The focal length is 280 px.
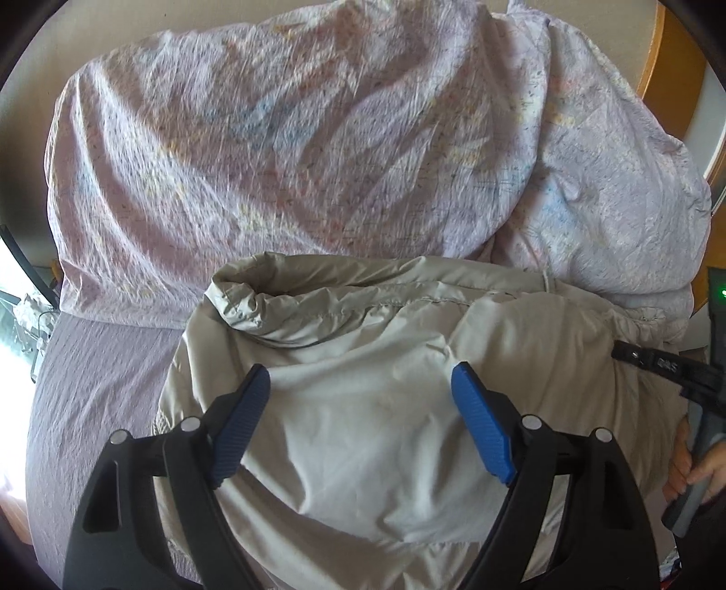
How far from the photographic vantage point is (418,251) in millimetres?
327

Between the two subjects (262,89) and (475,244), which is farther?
(475,244)

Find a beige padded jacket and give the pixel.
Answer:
(372, 408)

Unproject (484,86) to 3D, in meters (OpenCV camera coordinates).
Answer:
(0.105, -0.179, 0.168)

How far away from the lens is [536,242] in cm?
30.3

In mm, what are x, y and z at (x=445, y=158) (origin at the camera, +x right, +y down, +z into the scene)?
(70, -115, 202)

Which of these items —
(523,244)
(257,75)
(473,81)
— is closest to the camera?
(257,75)

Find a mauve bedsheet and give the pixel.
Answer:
(100, 386)

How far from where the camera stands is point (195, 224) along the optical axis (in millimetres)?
219

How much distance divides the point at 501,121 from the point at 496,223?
0.471 feet

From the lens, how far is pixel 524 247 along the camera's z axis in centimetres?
31.7

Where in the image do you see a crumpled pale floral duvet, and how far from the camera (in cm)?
(295,150), 17.7 cm

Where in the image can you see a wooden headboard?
(654, 54)

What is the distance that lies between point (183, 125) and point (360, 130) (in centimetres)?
13.8

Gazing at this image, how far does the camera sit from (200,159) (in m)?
0.168

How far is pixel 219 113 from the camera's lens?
0.151 meters

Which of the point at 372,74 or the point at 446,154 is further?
the point at 446,154

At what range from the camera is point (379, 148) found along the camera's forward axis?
0.188 m

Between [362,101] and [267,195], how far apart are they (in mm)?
104

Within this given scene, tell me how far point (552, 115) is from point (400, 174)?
0.576 ft

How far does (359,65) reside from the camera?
0.150 meters
